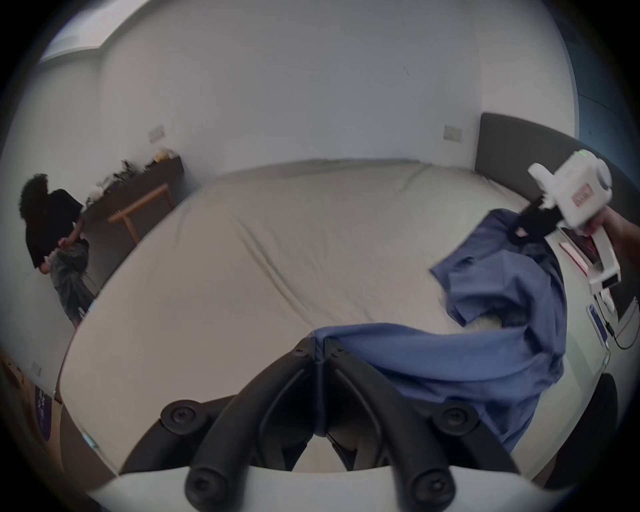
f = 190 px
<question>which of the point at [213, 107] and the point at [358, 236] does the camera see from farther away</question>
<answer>the point at [213, 107]</answer>
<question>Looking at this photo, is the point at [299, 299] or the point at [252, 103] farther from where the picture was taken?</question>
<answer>the point at [252, 103]</answer>
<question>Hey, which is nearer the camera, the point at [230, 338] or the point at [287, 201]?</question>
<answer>the point at [230, 338]</answer>
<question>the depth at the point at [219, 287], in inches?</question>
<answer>approx. 13.5 in</answer>
